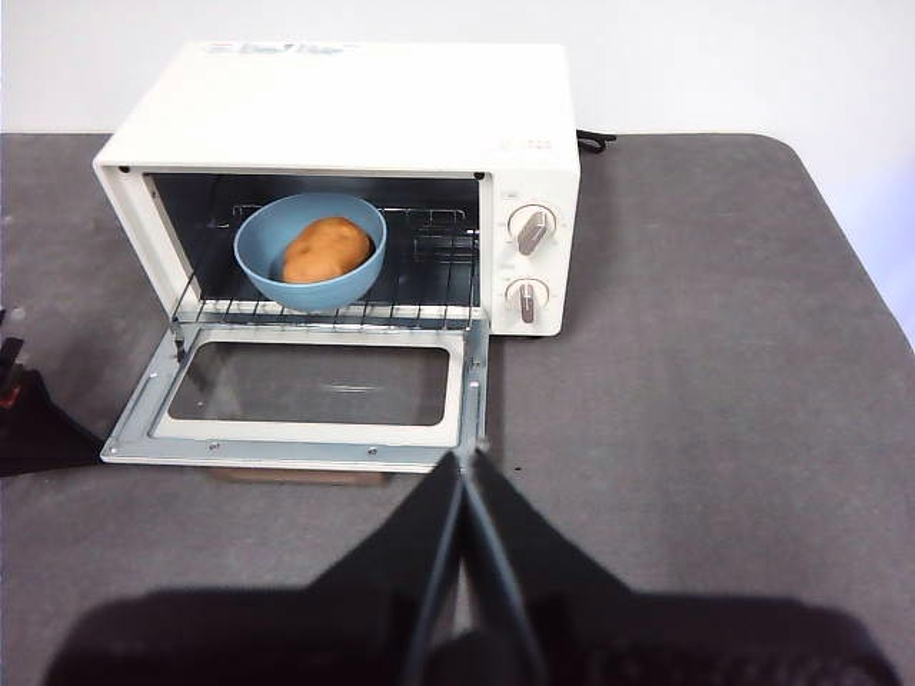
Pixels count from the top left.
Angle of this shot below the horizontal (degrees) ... 48°
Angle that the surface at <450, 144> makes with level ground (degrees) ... 1°
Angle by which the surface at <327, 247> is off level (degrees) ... 6°
